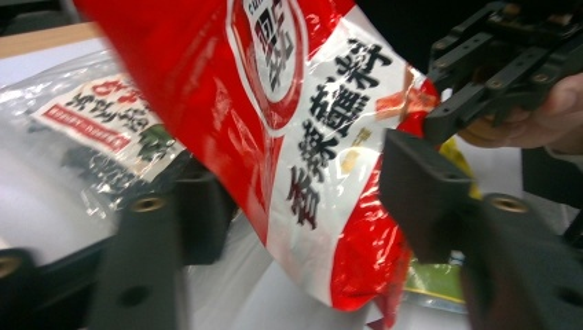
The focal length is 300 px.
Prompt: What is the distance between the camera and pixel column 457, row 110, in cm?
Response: Estimated at 16.3 centimeters.

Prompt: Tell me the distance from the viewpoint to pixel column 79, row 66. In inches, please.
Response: It's 10.7 inches away.

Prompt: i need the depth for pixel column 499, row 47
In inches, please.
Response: Its depth is about 7.8 inches.

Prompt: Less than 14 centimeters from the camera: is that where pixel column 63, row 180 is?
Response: No.

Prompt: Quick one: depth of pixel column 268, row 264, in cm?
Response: It's 19.2 centimeters away.

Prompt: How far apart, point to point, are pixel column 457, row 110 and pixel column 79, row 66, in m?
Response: Around 0.313 meters, point to point.

